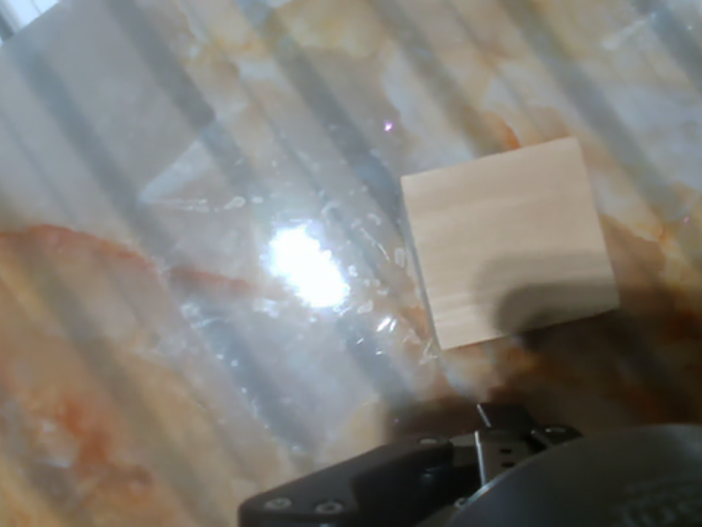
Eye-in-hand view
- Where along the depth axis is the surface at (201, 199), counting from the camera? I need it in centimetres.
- 28.0 cm.
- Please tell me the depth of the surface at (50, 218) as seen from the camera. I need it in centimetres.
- 28.4 cm.
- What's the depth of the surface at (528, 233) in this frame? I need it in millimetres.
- 213 mm.
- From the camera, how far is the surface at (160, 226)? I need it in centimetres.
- 28.1 cm.
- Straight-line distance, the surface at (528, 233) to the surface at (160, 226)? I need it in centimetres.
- 15.3 cm.
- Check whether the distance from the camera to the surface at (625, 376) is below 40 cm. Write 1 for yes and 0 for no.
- 1
